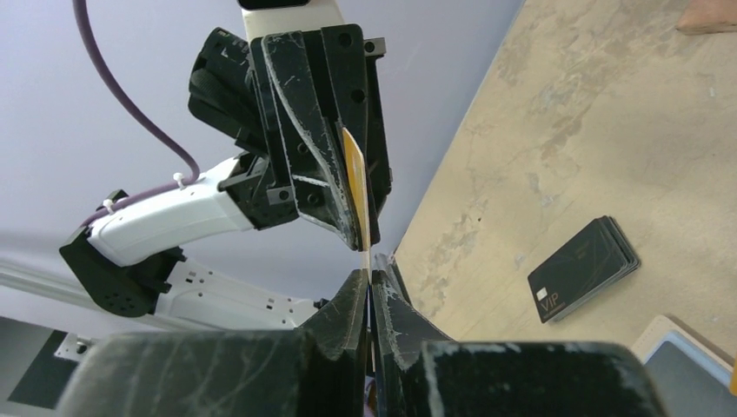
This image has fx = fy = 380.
Sanity check: how long is the black card at (589, 261) really (centimetres)?
8.9

Depth estimate for the black card at (589, 261), please. I need it in centimetres.
30.7

